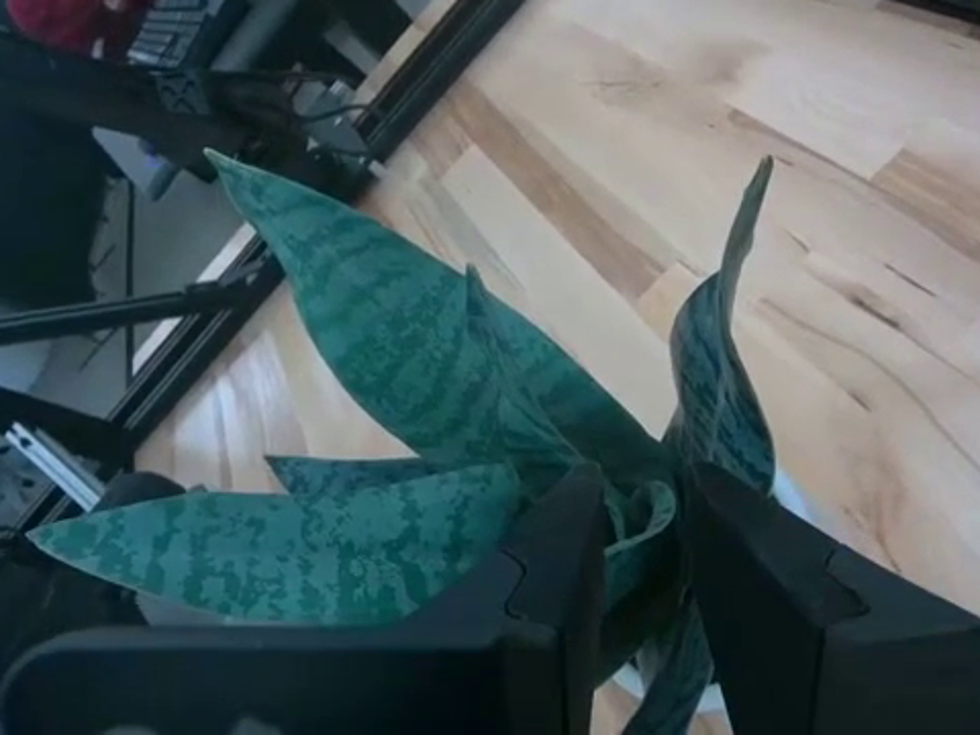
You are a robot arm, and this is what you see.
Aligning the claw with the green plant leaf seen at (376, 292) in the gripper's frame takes 6.2 cm left and 1.6 cm up.
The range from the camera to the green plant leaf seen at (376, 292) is 16.5 cm.
